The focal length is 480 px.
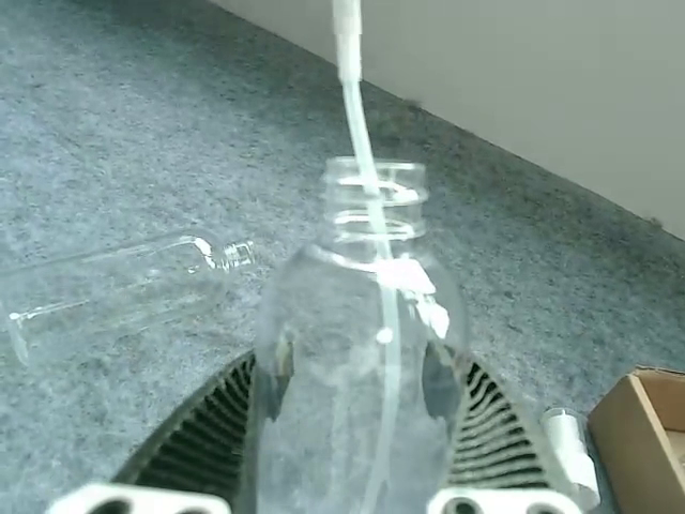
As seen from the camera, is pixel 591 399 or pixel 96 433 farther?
pixel 591 399

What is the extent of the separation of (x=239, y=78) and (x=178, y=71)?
56 mm

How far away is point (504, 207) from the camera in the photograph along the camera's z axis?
1.334 feet

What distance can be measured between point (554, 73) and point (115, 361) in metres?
0.408

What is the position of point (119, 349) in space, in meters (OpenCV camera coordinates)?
(-0.112, 0.044, 0.230)

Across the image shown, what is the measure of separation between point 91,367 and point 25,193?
138 mm

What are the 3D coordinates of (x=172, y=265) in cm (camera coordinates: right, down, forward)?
(-10.5, 0.4, 27.7)

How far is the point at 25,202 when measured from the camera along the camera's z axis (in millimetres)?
286

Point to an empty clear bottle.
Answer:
(118, 283)

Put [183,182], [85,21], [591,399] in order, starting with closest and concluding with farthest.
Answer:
[591,399] → [183,182] → [85,21]

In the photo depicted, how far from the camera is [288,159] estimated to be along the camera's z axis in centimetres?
38.8

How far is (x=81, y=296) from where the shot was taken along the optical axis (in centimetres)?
24.7

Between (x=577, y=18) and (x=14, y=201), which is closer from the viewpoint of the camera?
(x=14, y=201)

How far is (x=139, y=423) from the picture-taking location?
0.207 meters

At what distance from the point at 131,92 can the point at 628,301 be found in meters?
0.425

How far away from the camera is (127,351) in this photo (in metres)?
0.231

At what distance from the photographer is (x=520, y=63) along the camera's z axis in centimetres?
43.8

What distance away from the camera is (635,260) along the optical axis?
1.283 ft
